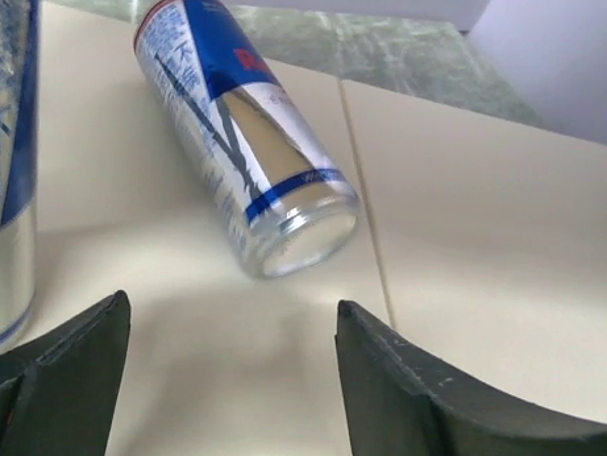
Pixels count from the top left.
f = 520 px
In the gripper's forward direction, the gap from the tips to the can at pixel (287, 204) measures 50 mm.
Taken left-right from the claw, the can at pixel (287, 204) is located 18 mm to the right.
